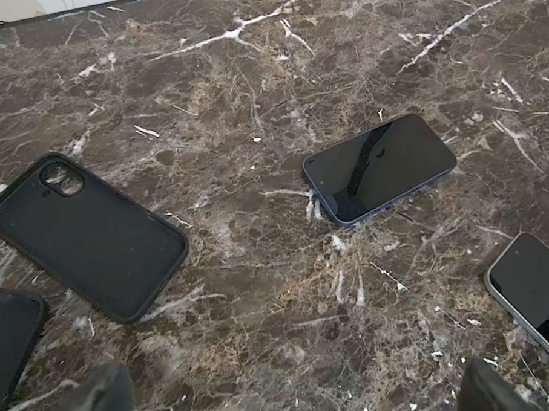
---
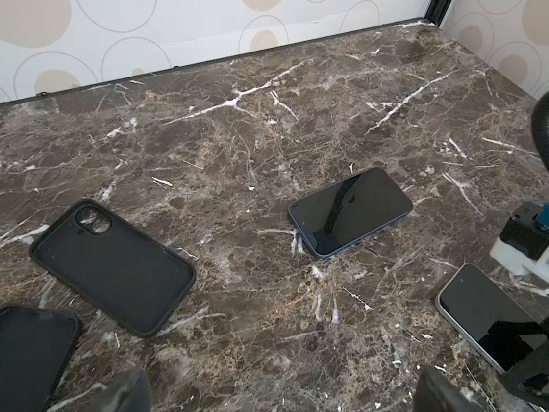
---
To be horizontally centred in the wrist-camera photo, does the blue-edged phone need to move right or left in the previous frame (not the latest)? left
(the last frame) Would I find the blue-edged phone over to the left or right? right
